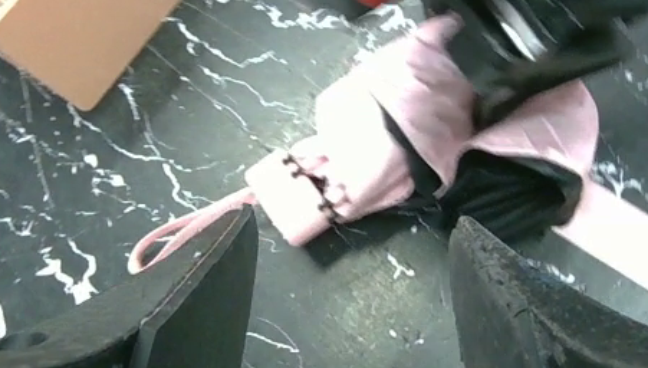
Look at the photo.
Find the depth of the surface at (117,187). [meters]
0.349 m
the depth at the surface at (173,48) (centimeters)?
37.1 cm
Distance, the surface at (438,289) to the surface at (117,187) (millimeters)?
183 mm
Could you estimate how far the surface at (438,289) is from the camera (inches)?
11.6 in
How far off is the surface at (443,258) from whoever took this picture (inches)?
11.8 in
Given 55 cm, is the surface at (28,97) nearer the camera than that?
Yes
